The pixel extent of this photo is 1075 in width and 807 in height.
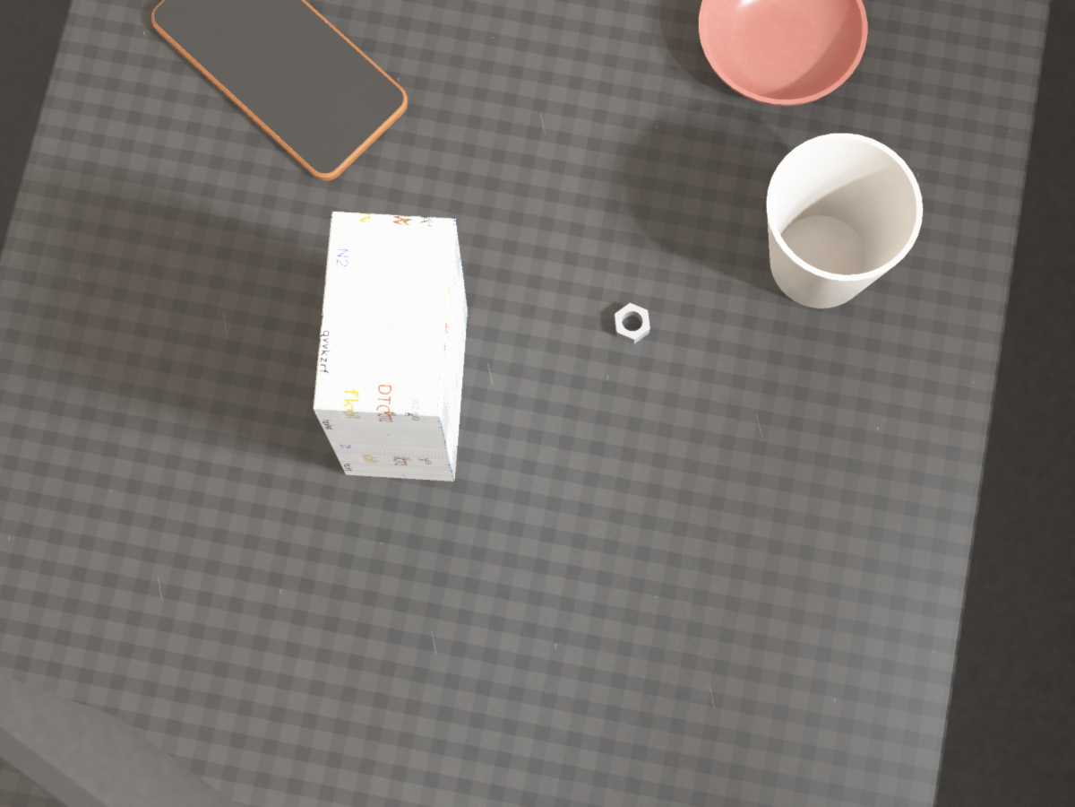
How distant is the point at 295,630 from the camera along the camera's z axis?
3.484 feet

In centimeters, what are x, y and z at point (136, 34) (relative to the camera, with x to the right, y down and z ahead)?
(-24.5, -22.5, 114.9)

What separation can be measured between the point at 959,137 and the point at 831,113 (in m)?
0.078

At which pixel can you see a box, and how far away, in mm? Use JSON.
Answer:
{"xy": [392, 345], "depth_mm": 934}

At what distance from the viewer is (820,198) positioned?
1.096 metres

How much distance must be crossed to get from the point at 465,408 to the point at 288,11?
26.9 cm

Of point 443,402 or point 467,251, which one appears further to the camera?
point 467,251

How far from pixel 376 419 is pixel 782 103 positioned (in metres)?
0.334

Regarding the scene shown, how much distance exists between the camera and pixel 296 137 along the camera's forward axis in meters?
1.124

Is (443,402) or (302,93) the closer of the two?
(443,402)

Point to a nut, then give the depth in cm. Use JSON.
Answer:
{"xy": [632, 312], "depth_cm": 109.9}

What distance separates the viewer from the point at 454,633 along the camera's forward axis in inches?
41.78

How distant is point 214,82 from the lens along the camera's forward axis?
1.134 meters

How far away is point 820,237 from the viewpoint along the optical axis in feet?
3.651

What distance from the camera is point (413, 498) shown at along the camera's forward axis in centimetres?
108.0

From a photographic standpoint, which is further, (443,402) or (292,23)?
(292,23)

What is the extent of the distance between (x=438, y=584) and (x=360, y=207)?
0.758 ft

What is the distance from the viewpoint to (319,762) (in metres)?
1.044

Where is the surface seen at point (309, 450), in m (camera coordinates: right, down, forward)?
(-0.132, 0.027, 1.087)
